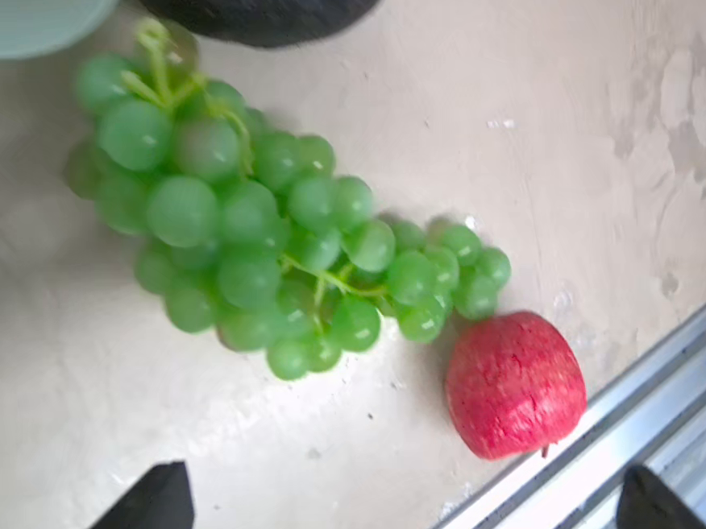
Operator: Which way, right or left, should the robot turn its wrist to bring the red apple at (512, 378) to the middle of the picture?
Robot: Right
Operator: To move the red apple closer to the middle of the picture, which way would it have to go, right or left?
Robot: Left
